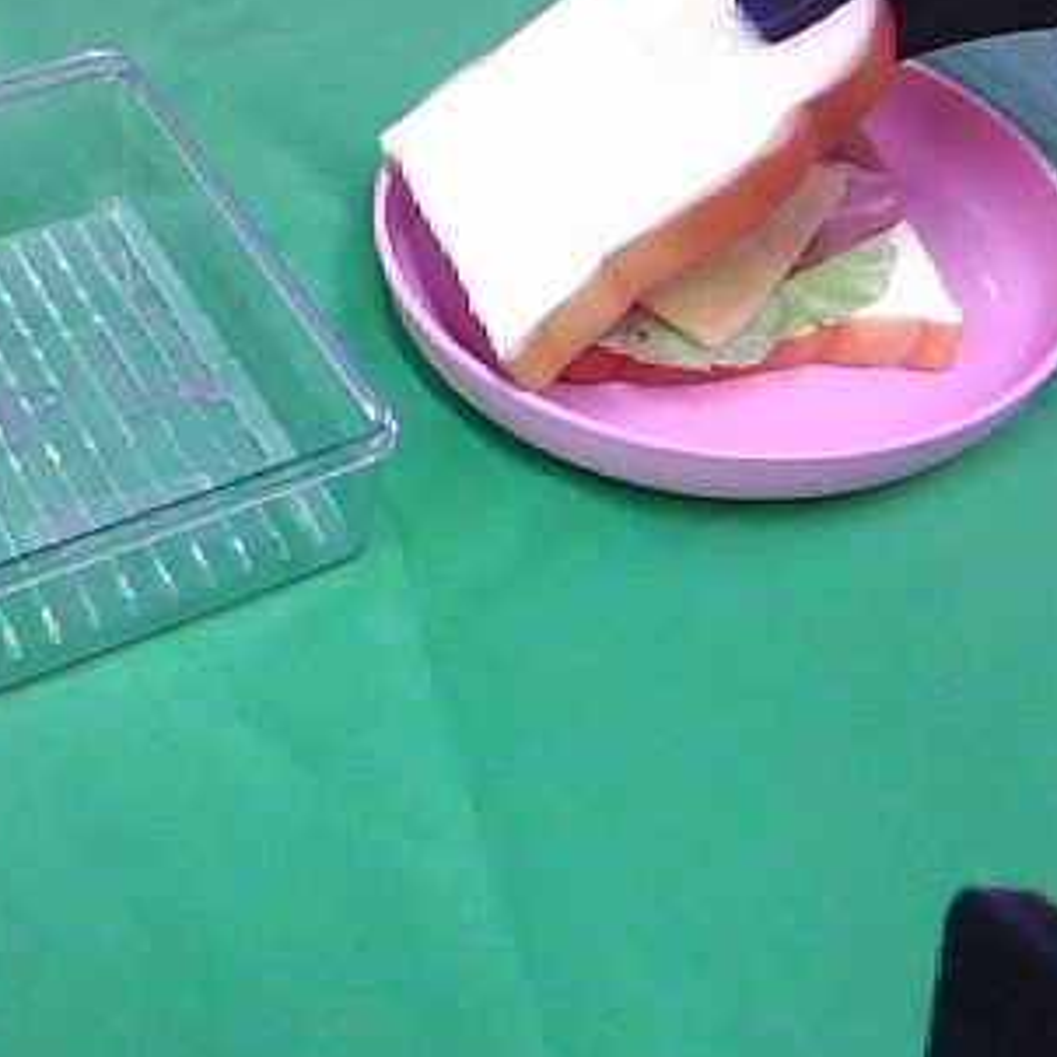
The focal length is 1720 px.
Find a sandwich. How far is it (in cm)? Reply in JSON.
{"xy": [652, 190], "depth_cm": 46.5}
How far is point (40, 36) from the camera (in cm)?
63.2
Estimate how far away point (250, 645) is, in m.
0.45
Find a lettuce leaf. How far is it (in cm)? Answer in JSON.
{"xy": [841, 285], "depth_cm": 50.7}
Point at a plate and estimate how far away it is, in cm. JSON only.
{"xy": [810, 432], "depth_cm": 49.7}
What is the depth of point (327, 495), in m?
0.45
